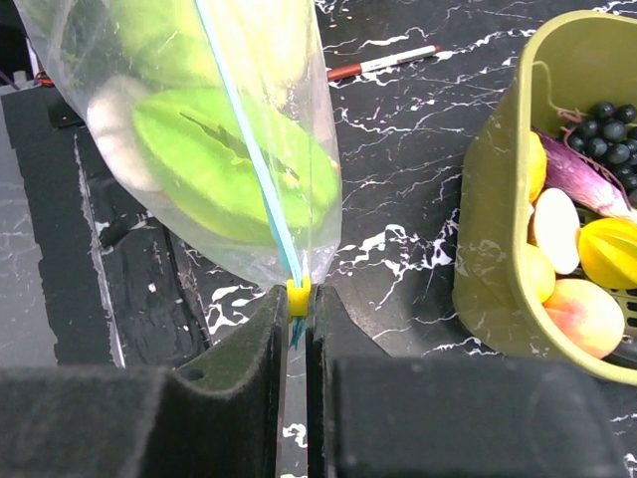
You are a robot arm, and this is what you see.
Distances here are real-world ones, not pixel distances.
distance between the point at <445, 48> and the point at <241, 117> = 17.3 inches
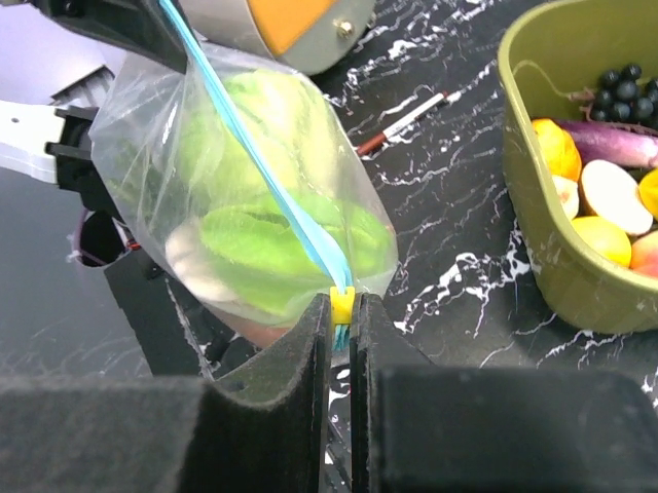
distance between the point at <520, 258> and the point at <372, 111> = 10.8 inches
